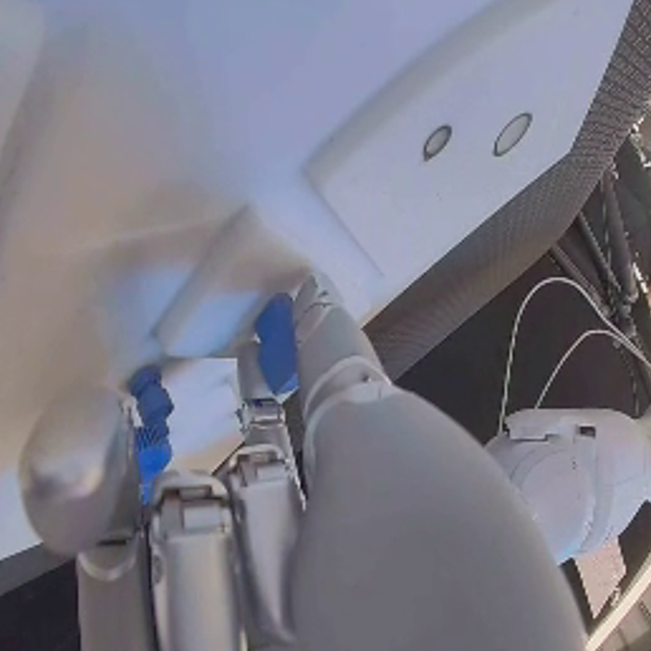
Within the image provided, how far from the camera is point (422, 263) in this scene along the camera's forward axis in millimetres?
214

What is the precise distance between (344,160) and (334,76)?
0.069 ft

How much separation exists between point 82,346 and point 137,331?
0.019 m

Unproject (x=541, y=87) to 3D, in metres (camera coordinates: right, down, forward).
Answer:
(0.085, -0.084, 0.116)

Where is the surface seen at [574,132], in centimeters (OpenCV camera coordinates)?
(15.4, -11.0, 17.8)

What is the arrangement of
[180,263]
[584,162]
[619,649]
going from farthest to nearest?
[619,649] > [584,162] > [180,263]

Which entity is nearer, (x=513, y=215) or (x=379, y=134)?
(x=379, y=134)

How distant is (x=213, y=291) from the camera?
107mm

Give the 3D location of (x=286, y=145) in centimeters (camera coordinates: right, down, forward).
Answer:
(-1.1, -4.0, 9.1)

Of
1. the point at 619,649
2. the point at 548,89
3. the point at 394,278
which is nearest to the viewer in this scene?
the point at 548,89

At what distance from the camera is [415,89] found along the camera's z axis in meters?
0.092

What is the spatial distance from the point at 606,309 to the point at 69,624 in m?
1.215

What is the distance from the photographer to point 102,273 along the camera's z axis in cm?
7.9

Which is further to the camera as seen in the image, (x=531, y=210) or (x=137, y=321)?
(x=531, y=210)

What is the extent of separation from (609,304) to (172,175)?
0.751 meters

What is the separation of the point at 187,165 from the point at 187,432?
157mm

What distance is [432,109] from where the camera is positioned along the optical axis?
9.9 cm

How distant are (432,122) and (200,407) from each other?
158mm

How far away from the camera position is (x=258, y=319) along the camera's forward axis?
13.5cm

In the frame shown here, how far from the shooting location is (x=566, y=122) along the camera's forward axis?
0.159 m

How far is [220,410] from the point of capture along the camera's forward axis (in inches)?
8.17

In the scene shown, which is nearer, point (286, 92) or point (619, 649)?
point (286, 92)

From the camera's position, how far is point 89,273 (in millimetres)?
76
